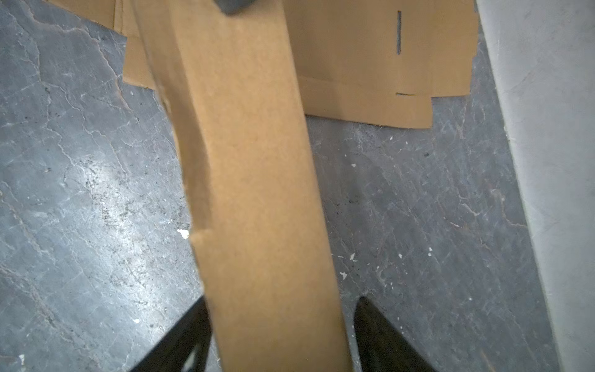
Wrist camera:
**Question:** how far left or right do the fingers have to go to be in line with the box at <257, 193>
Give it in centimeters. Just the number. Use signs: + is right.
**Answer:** -0.9

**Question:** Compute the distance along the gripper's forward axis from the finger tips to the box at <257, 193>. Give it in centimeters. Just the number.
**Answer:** 0.6

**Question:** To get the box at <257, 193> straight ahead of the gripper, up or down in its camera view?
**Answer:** up

